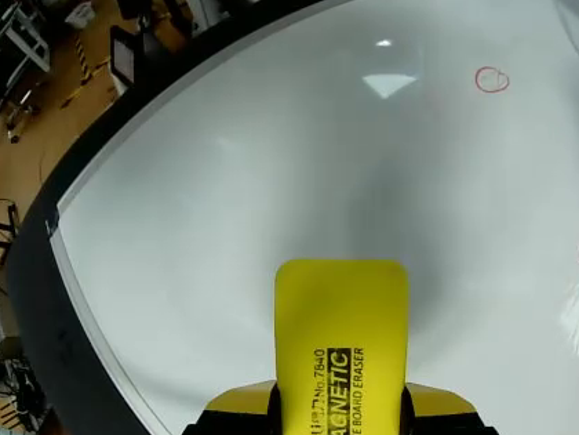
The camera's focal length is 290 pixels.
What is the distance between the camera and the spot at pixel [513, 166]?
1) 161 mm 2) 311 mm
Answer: 1
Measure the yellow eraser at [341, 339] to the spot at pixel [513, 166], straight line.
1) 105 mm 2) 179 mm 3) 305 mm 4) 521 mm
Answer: 2
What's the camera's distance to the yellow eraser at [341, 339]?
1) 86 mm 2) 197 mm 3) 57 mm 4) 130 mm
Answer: 1
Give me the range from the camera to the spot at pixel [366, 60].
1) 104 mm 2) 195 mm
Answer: 2
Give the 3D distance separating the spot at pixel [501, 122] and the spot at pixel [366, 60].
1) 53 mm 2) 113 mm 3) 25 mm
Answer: 2
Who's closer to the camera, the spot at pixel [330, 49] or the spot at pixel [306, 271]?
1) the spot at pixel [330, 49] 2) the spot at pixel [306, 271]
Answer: 2
